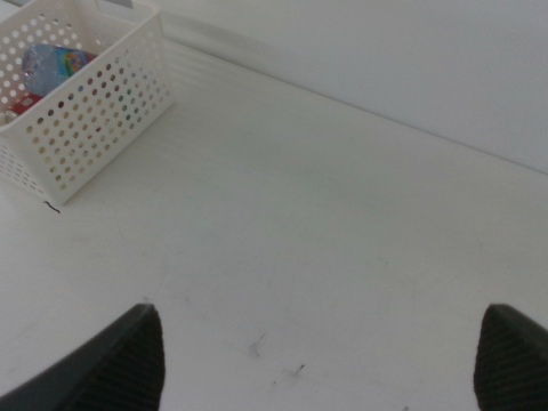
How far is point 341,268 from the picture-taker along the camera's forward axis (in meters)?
0.574

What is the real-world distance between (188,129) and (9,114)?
0.236 m

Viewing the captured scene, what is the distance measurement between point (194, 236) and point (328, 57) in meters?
0.321

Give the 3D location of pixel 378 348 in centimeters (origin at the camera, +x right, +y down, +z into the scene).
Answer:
(10.3, 14.1, 50.6)

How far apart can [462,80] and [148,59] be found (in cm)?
39.3

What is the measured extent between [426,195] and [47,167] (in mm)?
447

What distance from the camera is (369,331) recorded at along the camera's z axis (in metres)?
0.519

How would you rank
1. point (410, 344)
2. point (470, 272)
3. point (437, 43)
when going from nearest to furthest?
point (410, 344) < point (470, 272) < point (437, 43)

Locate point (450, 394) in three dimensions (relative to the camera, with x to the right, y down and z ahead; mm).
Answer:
(162, 174, 472)

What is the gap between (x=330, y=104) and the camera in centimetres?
73.9

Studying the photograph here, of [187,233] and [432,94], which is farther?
[432,94]

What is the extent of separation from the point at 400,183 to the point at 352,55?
191 millimetres

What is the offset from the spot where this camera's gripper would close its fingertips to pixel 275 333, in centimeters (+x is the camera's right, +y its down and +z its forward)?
(-0.9, 9.9, 40.7)

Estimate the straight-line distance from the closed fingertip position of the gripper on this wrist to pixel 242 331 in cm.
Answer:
42.5

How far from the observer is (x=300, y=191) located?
2.128ft

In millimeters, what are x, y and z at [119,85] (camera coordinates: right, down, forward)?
(-190, -148, 644)

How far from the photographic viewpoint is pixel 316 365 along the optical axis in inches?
19.70

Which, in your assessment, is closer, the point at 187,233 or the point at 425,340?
the point at 425,340

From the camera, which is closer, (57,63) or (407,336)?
(407,336)

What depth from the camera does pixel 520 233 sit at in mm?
582

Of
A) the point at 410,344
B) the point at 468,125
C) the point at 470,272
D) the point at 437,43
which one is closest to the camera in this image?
the point at 410,344

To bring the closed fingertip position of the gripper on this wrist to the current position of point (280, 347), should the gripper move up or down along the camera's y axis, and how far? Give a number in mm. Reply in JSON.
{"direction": "down", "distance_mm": 110}

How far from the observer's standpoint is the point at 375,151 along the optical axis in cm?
67.9

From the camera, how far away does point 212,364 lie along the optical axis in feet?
1.677

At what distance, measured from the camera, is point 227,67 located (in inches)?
31.63

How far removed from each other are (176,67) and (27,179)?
11.98 inches

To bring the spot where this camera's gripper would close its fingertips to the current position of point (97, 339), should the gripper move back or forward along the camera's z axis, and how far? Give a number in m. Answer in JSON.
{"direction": "back", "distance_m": 0.020}
